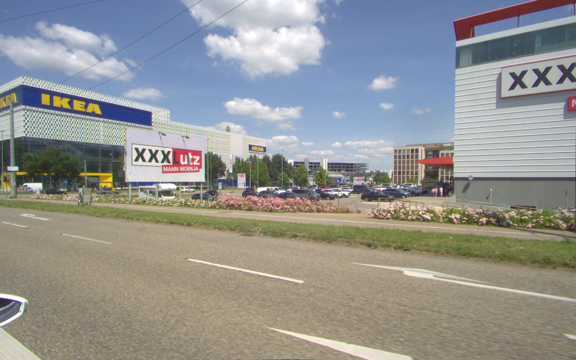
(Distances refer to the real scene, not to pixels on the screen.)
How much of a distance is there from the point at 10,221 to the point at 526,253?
17859mm

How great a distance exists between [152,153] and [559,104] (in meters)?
52.8

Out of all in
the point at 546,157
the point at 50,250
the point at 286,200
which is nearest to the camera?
the point at 50,250

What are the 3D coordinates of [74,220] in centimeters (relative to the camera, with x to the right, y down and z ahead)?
(-955, 149, 1317)

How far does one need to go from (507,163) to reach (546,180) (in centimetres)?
512

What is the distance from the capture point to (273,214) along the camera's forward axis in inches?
558

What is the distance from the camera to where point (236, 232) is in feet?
32.8

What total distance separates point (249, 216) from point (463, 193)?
46059 millimetres

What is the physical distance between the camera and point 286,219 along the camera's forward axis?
12.4m

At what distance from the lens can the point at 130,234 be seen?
30.6 ft

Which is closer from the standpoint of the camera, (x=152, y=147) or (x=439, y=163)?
(x=152, y=147)

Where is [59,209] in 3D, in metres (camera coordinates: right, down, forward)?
(-13.88, 1.41, 17.85)

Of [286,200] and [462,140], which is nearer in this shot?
[286,200]

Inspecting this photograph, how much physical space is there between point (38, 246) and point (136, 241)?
2.19m

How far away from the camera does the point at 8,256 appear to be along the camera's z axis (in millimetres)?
6256

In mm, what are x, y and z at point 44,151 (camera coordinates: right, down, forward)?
(-65125, -8642, 78688)

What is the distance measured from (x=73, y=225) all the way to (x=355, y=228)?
1072cm

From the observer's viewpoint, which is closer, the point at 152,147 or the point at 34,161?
the point at 152,147

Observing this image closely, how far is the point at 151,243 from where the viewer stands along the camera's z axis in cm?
800

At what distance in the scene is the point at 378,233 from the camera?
8.53 m

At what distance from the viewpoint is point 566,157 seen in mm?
40927

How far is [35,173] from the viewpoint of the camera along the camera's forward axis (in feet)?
247

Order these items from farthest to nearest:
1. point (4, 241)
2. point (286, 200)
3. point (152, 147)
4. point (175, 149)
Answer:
point (175, 149)
point (152, 147)
point (286, 200)
point (4, 241)
